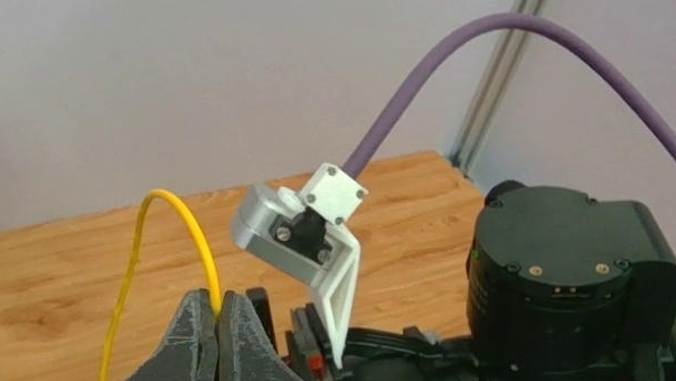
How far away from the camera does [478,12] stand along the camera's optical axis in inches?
41.43

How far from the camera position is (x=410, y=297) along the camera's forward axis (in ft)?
3.000

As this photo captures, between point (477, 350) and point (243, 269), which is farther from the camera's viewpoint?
point (243, 269)

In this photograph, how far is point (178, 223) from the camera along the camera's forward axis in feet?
2.974

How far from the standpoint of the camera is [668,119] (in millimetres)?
959

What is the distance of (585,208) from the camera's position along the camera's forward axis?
28.5cm

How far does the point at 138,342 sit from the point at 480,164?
26.35 inches

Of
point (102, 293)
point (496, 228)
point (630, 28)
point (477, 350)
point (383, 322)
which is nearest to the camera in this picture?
point (496, 228)

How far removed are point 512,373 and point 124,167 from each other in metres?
0.668

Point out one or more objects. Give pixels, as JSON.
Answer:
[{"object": "yellow cable", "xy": [185, 211]}]

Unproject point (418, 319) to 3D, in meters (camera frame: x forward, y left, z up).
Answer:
(0.885, -0.092, -0.155)

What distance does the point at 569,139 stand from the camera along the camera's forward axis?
1077 mm

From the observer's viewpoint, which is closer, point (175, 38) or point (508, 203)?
point (508, 203)

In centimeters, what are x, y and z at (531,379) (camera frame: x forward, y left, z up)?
(29.4, -7.3, -7.4)

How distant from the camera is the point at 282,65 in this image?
91.0cm

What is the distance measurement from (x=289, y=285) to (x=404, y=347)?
56.6 cm

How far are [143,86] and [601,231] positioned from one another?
0.633 metres

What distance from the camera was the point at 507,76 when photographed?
1.143 m
